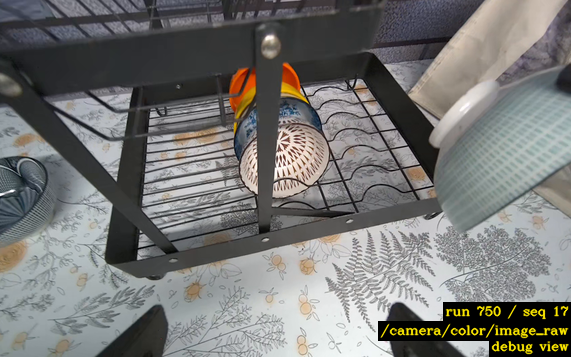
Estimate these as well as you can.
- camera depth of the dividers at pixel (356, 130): 40.1 centimeters
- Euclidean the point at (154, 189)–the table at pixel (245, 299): 19.7 centimeters
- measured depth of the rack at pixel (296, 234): 25.3 centimeters
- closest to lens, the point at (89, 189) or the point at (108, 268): The point at (108, 268)
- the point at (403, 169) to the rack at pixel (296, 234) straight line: 21.2 centimeters
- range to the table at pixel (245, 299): 25.8 centimeters
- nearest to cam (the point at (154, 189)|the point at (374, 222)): The point at (374, 222)
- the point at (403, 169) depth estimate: 36.0 centimeters
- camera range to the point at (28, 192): 28.9 centimeters
